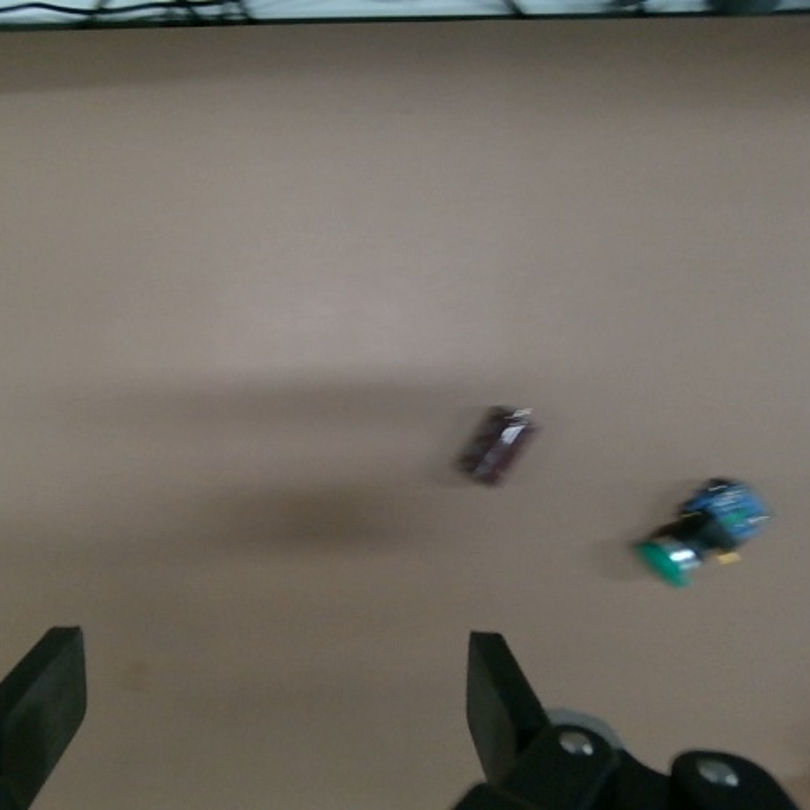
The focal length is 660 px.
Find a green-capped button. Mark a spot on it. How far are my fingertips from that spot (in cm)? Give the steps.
Where the fingertips would meet: pixel (281, 645), depth: about 16.4 cm
Green-capped button: pixel (701, 532), depth: about 43.6 cm
Forward = object depth - fingertip depth = 43.6 - 16.4 = 27.2 cm
Right of the fingertips: about 26.4 cm
Down from the fingertips: about 2.4 cm
Straight-line distance = sqrt(forward^2 + right^2 + down^2) = sqrt(27.2^2 + 26.4^2 + 2.4^2) = 38.0 cm
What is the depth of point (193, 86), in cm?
44.0
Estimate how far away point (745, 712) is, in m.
0.473
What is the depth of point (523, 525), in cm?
46.3
